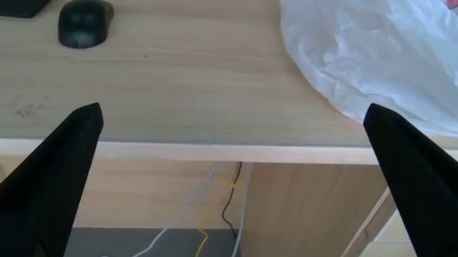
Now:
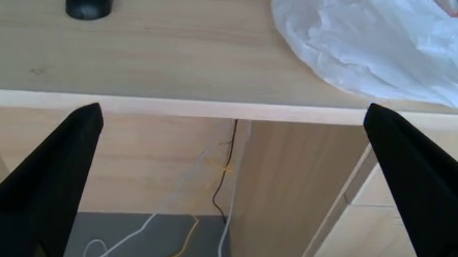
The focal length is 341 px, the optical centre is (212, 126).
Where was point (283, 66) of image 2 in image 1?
[296, 97]
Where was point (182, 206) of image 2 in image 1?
[191, 221]
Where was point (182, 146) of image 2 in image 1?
[190, 161]
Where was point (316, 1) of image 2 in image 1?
[331, 24]
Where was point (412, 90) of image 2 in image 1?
[446, 126]
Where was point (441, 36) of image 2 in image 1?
out of view
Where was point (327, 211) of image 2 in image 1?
[346, 245]
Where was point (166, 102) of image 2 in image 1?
[165, 146]
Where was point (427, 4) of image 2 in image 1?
out of view
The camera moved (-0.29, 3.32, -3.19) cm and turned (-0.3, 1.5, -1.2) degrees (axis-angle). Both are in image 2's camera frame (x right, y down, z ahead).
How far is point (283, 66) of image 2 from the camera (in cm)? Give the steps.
Match in image 1: (296, 97)
Lens distortion: small
Corrected for the turn = (296, 97) rotated by (0.3, -1.5, 1.2) degrees = (287, 97)
Disparity in y = 97 - 66 = 31 px
Pixels from centre = 97 - 126 = -29 px
Depth = (focal length * move down - pixels from centre * move ahead) / disparity = (341 * 3.32 - (-29) * (-3.19)) / 31 = (1132.12 - 92.51) / 31 = 1039.61 / 31 = 33.5 cm
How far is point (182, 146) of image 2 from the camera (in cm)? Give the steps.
Match in image 1: (190, 161)
Lens distortion: small
Corrected for the turn = (190, 161) rotated by (0.3, -1.5, 1.2) degrees = (180, 159)
Disparity in y = 159 - 146 = 13 px
Pixels from centre = 159 - 126 = 33 px
Depth = (focal length * move down - pixels from centre * move ahead) / disparity = (341 * 3.32 - 33 * (-3.19)) / 13 = (1132.12 - (-105.27)) / 13 = 1237.39 / 13 = 95.2 cm
